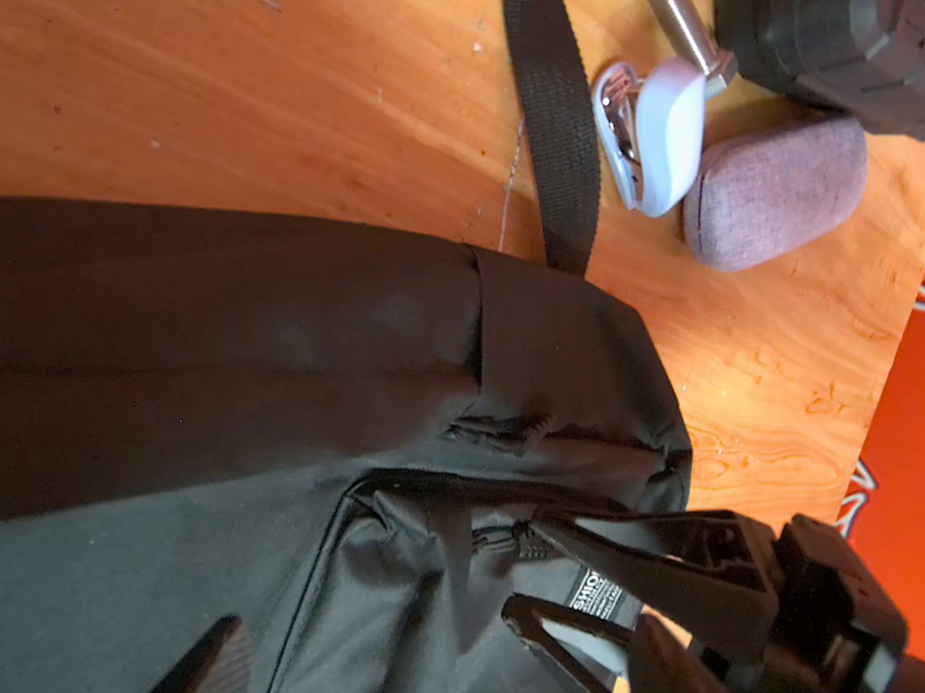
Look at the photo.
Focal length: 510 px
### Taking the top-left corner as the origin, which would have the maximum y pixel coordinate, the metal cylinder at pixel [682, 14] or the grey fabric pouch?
the grey fabric pouch

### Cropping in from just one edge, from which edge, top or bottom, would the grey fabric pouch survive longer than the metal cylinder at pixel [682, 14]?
top

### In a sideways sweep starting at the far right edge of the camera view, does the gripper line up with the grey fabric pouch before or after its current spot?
before

